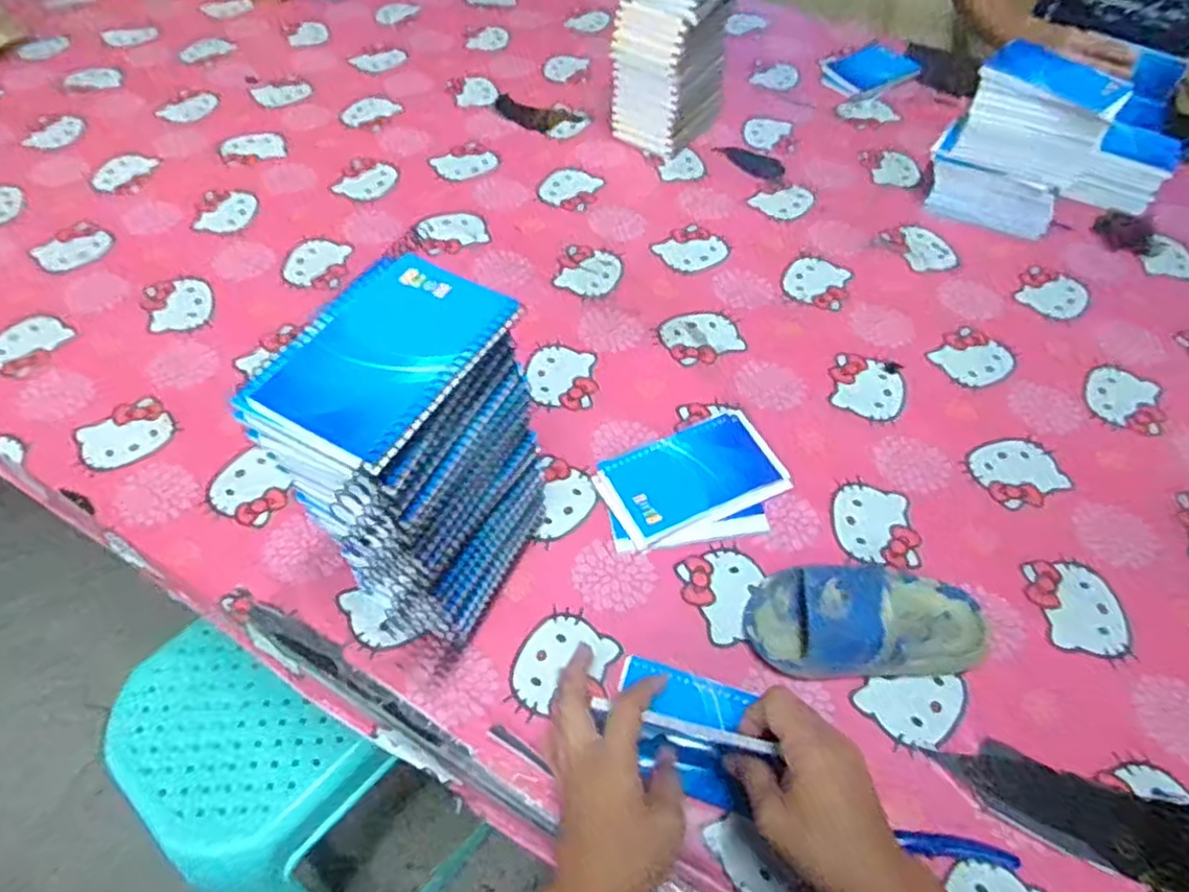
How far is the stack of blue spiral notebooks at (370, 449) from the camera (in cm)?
50.4
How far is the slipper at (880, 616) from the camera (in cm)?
55.0
